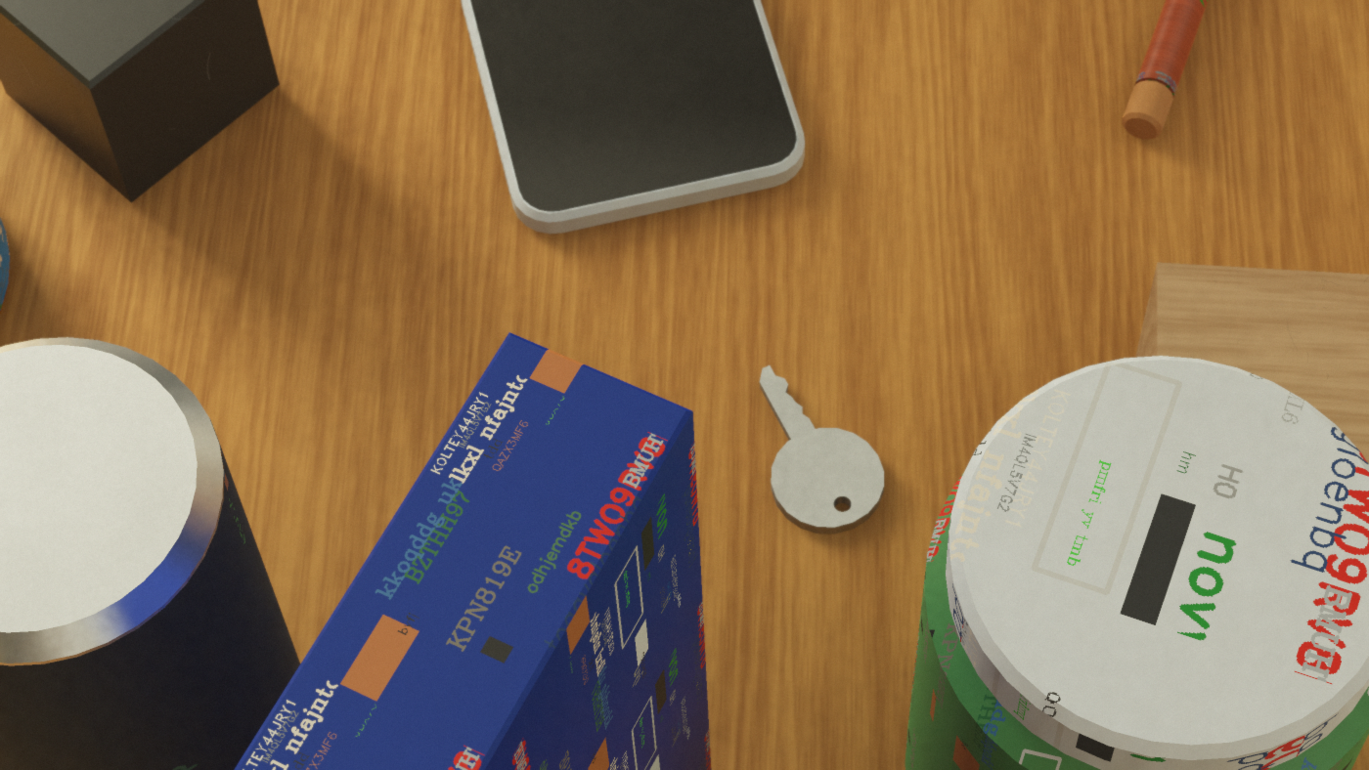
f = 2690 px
whether the key at column 820, row 468 is farther from the viewer than the jar at column 1149, row 582
Return JSON.
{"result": true}
Work out whether point column 642, row 651 or point column 59, row 122 is the more distant one. Return JSON.
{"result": "point column 59, row 122"}
Check which of point column 20, row 353 and point column 685, row 130 is farther from the camera. Return JSON.
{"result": "point column 685, row 130"}
Depth of point column 1170, row 579 from the viewer in mm? Return JSON.
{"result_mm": 476}
